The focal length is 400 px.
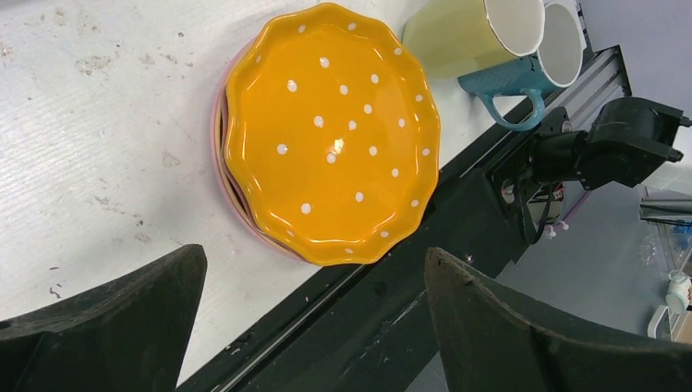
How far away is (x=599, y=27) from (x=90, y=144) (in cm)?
76.2

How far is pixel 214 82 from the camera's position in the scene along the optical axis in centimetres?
31.0

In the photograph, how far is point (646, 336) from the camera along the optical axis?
752 mm

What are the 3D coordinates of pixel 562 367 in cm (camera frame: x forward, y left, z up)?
(6.2, -3.3, -2.7)

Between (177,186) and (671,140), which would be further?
(671,140)

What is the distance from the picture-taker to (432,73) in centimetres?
41.0

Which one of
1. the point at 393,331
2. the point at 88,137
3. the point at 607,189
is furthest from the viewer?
the point at 607,189

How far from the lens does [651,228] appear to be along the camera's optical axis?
0.770 metres

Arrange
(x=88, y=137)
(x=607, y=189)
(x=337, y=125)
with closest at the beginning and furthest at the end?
(x=88, y=137) < (x=337, y=125) < (x=607, y=189)

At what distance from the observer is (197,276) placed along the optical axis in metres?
0.138

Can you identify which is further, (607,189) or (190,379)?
(607,189)

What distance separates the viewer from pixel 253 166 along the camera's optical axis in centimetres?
27.5

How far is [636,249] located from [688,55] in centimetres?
32.4

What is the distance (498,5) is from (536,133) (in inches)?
8.77

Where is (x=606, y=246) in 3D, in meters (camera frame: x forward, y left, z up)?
(0.671, -0.429, -0.084)

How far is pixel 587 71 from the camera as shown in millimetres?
645

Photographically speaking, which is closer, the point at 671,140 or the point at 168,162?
the point at 168,162

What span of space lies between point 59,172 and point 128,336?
0.708 ft

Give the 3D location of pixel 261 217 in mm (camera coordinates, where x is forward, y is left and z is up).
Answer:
(268, 57, -15)

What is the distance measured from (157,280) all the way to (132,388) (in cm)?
2.7

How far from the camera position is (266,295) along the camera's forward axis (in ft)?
1.087

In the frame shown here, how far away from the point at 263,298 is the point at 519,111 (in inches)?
16.25

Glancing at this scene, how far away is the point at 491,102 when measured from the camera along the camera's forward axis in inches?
17.87
